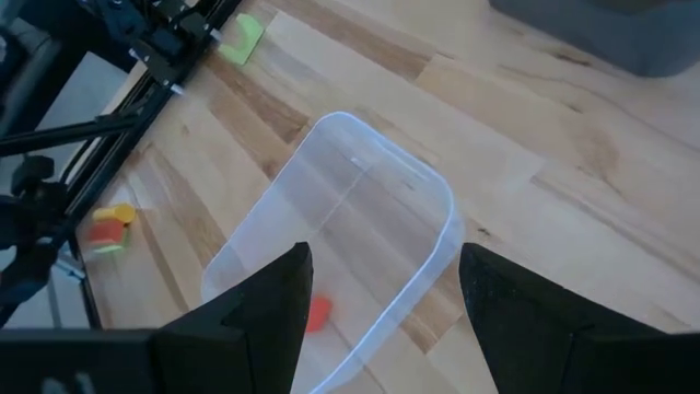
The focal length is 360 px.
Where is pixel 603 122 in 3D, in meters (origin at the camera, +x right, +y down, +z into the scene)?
(0.185, -0.058, 0.261)

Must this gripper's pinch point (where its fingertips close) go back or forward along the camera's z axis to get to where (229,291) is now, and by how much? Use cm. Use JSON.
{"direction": "back", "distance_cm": 3.5}

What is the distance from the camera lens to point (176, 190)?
497 mm

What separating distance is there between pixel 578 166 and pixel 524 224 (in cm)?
5.7

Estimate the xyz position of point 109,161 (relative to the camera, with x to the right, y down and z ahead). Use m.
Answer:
(-0.408, -0.065, 0.584)

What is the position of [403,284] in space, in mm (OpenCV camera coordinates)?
(41, 71, 299)

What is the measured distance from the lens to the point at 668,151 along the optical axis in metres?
0.237

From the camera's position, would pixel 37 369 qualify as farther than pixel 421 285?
No

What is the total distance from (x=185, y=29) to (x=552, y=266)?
0.593 metres

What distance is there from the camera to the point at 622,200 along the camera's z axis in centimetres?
24.1

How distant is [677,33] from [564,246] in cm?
14.4

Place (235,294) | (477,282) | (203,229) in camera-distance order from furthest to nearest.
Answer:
(203,229), (477,282), (235,294)

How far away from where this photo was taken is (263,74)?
47.7 cm

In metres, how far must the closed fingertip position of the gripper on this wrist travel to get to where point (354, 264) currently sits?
0.221

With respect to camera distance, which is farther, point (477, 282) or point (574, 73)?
point (574, 73)

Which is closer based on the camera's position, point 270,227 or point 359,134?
point 359,134

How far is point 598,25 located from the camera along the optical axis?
0.798 ft

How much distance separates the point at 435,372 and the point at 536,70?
25.8 centimetres

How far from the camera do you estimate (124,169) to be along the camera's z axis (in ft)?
1.926

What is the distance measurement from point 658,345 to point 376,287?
0.273 metres

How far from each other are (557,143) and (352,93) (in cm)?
21.1

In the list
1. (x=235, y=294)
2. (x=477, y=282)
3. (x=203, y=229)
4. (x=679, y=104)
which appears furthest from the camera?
(x=203, y=229)

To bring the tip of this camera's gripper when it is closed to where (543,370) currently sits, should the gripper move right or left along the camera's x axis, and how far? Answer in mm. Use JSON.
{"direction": "right", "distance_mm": 25}

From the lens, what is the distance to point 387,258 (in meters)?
0.312

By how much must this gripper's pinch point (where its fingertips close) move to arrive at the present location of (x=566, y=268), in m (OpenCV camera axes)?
(0.137, 0.029, 0.137)

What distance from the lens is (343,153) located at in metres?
0.344

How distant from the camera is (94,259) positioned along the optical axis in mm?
550
